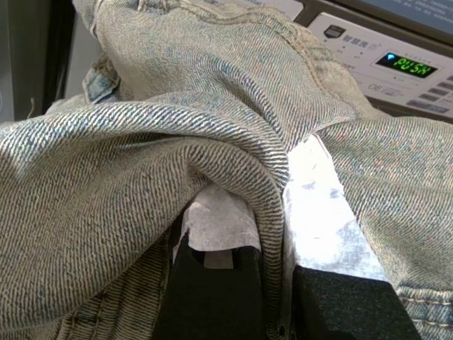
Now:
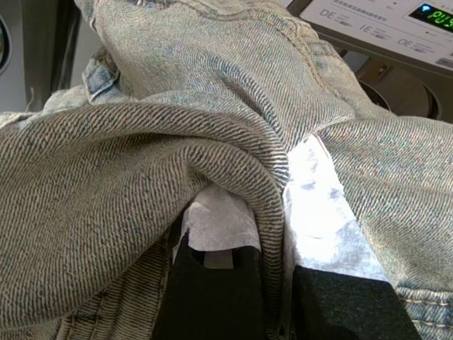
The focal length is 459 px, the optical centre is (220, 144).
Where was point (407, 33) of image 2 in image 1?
[376, 78]
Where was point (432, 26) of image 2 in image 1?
[399, 72]
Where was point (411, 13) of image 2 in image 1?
[378, 61]
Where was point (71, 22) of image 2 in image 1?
[59, 74]
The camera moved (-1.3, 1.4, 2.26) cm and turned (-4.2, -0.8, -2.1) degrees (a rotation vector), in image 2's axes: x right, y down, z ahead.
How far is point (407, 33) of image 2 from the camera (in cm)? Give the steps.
Match in image 1: (376, 78)
Lens distortion: small
Without the rotation = (376, 78) rotated by (4.2, 0.8, 2.1) degrees = (388, 49)
Shift in x = 388 - 407 = -19 px
Pixels from centre = 388 - 220 = 168 px
Depth = (focal length * move right - pixels from centre * move ahead) / shift = (459 * (-1.3) - 168 * 2.26) / (-19) = (-596.7 - 379.68) / (-19) = -976.38 / (-19) = 51.4 cm
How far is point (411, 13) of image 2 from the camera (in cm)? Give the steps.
Match in image 1: (378, 61)
Lens distortion: small
Without the rotation = (378, 61) rotated by (4.2, 0.8, 2.1) degrees = (391, 31)
Shift in x = 391 - 411 = -20 px
Pixels from centre = 391 - 220 = 171 px
Depth = (focal length * move right - pixels from centre * move ahead) / shift = (459 * (-1.3) - 171 * 2.26) / (-20) = (-596.7 - 386.46) / (-20) = -983.16 / (-20) = 49.2 cm
